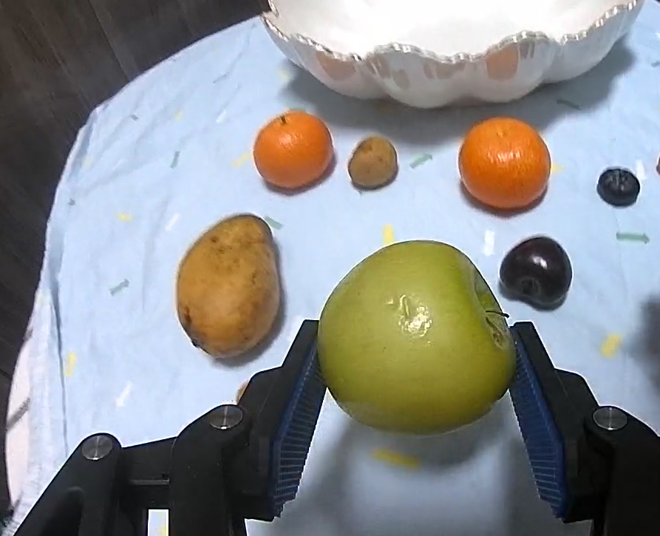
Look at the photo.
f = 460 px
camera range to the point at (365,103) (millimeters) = 295
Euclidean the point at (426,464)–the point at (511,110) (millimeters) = 210
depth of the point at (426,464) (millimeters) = 149
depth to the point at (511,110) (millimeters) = 249
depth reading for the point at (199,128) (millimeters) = 334
